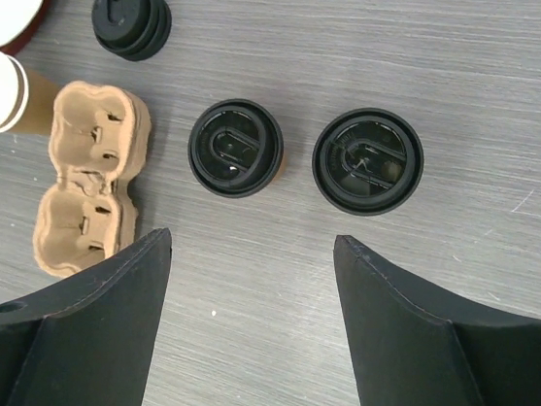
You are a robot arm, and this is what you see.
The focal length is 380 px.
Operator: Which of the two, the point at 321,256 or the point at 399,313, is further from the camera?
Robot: From the camera's viewpoint, the farther of the point at 321,256 and the point at 399,313 is the point at 321,256.
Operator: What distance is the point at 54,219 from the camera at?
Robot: The camera is separated from the point at 54,219 by 41.6 cm.
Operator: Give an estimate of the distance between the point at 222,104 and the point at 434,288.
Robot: Taking depth into account, the point at 222,104 and the point at 434,288 are 28.6 cm apart.
